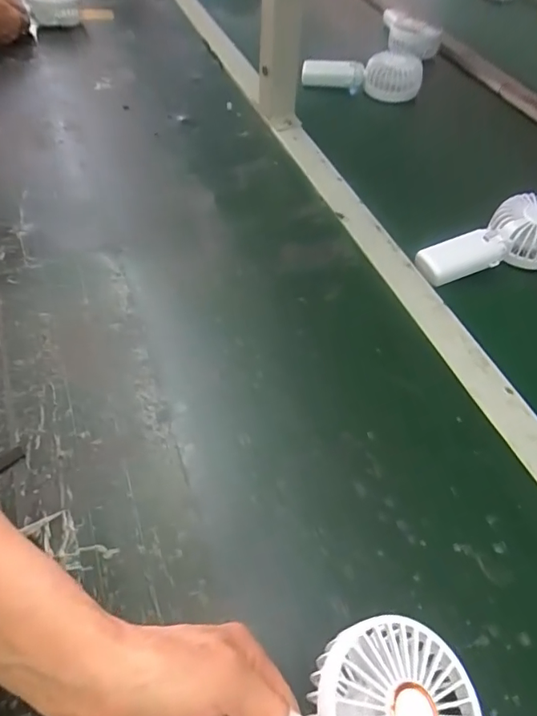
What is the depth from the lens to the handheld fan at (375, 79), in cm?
72.7
